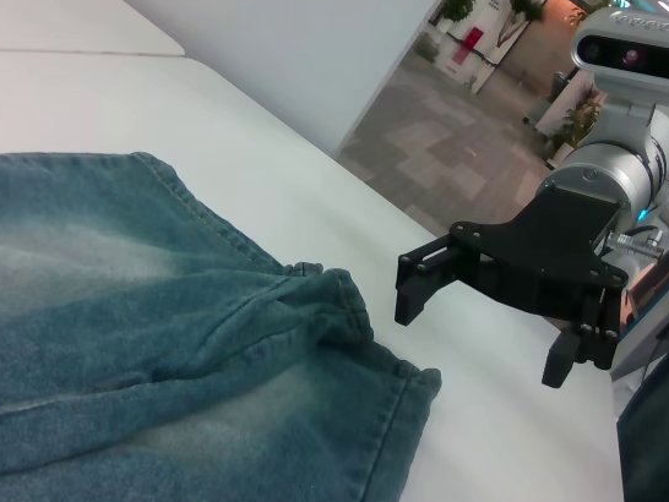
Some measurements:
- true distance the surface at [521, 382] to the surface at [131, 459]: 16 in
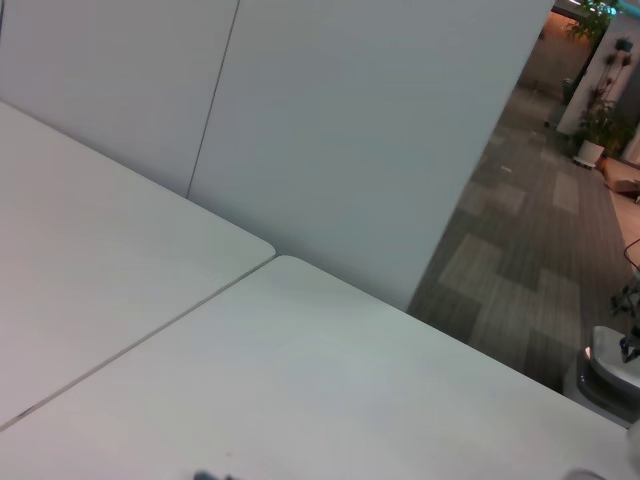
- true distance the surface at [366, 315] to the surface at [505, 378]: 7 in
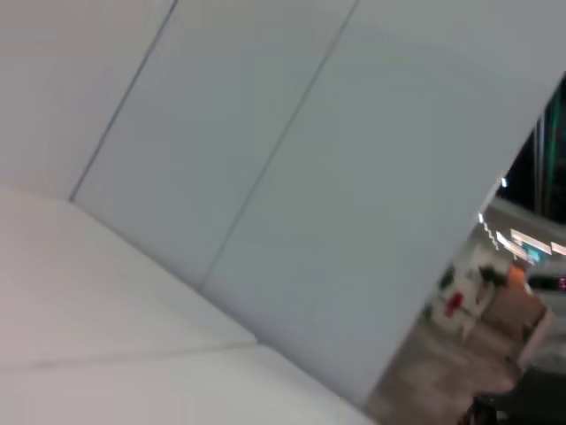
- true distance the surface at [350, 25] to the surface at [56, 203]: 27 in
